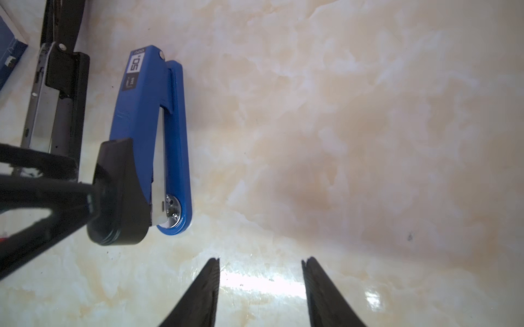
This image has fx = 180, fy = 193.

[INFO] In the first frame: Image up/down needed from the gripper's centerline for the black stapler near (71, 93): up
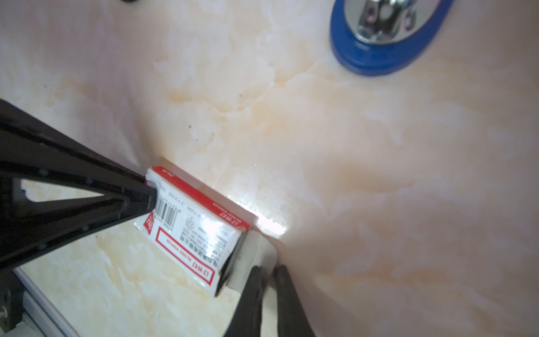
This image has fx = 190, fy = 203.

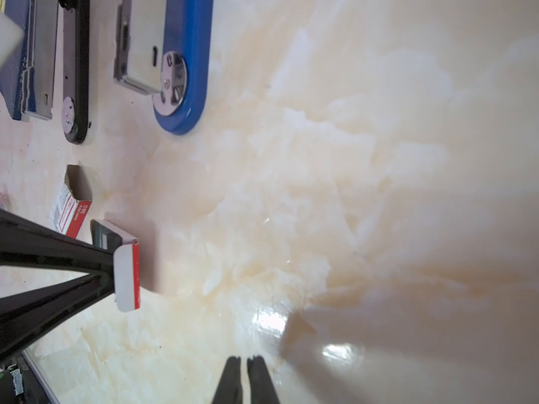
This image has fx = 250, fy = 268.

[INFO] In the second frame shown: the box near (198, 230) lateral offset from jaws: 3.5 centimetres left
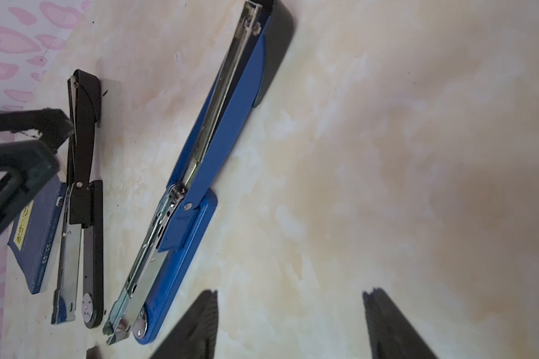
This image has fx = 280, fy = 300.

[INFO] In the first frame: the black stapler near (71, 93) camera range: 20.3 centimetres
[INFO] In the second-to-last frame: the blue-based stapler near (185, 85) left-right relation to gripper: left
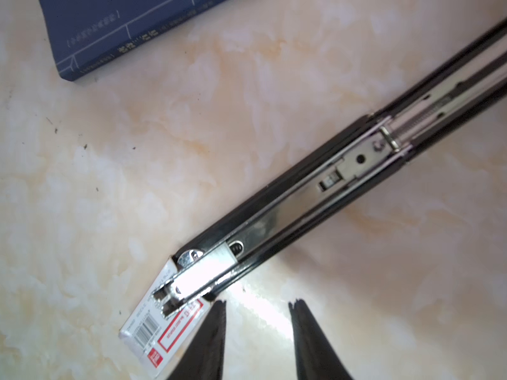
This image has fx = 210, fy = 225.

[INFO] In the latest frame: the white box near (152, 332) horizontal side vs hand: left
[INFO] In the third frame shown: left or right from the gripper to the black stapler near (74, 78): left
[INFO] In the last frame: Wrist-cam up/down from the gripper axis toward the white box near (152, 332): down
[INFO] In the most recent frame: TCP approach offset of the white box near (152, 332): 2.8 centimetres
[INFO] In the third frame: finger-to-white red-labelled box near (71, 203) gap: 20.2 centimetres
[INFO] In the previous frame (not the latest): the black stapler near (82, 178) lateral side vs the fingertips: left
